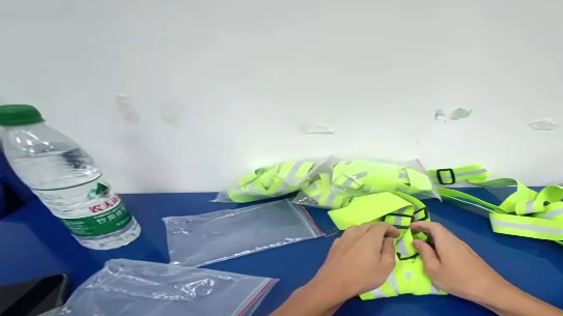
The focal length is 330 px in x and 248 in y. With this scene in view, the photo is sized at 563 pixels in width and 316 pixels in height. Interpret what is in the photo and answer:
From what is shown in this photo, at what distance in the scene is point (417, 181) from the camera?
44.6 centimetres

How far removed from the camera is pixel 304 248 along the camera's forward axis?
16.47 inches

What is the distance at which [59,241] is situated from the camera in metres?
0.721

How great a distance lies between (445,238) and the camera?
0.309m

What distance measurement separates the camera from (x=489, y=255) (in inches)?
15.62

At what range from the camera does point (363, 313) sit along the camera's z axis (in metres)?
0.303

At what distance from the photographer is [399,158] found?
1.743ft

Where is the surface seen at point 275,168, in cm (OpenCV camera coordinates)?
(-0.5, 2.2, 51.2)

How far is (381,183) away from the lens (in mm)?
456

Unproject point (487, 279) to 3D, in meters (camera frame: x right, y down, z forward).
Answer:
(0.189, 0.151, 0.251)

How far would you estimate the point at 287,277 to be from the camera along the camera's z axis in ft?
1.198

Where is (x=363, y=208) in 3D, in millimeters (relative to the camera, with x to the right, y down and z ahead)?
(105, 86, 418)

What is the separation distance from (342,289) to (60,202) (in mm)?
335

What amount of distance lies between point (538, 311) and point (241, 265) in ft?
1.058
